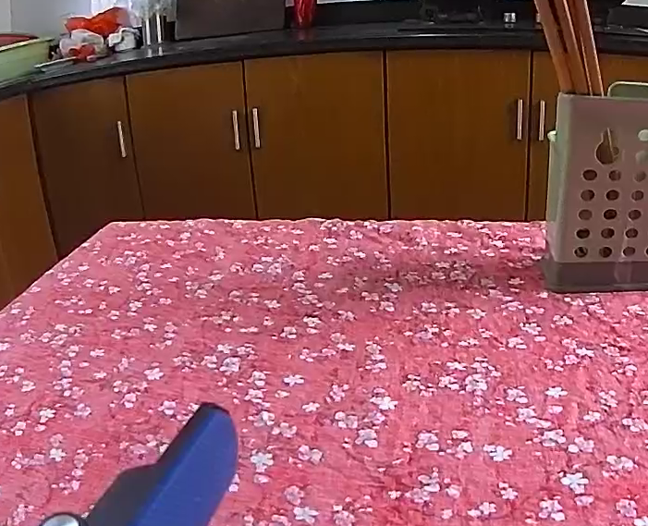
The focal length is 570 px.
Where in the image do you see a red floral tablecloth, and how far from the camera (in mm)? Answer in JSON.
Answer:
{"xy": [439, 389], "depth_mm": 298}

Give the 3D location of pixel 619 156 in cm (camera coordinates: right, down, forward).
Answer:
(18.8, -7.0, 32.6)

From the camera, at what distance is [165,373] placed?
0.335 meters

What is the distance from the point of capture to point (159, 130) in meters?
1.570

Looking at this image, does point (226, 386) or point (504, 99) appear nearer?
point (226, 386)

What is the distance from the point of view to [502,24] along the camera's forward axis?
1.397m

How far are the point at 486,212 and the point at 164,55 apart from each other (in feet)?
3.314

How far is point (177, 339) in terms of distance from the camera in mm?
371

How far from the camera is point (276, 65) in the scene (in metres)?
1.431

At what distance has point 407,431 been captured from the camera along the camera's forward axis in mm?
271

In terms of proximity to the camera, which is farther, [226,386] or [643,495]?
[226,386]

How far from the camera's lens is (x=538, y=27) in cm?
135.8

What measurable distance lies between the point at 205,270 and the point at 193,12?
5.659ft

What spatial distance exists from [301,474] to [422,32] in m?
1.345

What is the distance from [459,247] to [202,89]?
121.9 centimetres

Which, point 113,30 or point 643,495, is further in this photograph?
point 113,30

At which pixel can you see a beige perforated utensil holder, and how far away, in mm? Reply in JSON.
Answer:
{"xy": [630, 195], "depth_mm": 337}

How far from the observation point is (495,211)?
149.9cm

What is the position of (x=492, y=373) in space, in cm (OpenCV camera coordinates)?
(9.3, 6.3, 30.5)

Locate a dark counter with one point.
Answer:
(328, 24)
